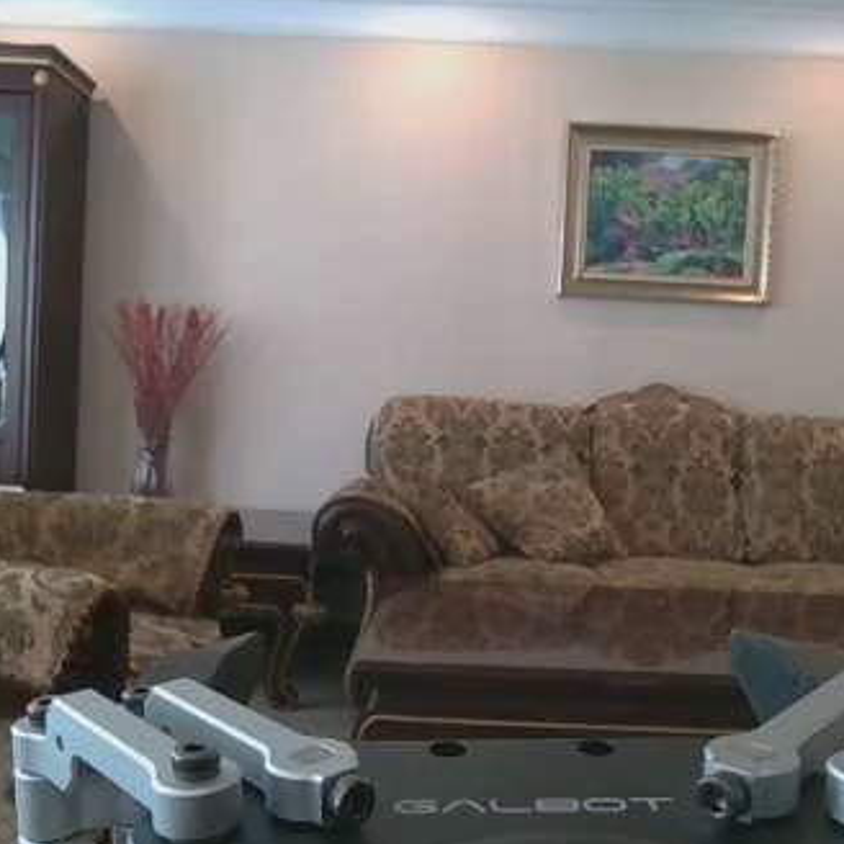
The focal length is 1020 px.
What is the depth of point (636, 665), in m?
1.78
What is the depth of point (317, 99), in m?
3.83
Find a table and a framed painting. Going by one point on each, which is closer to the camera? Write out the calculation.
Table: pixel (649, 649), depth ≈ 189.2 cm
Framed painting: pixel (667, 212), depth ≈ 382.5 cm
Depths: 189.2 < 382.5
Answer: table
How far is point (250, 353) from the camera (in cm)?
384.5
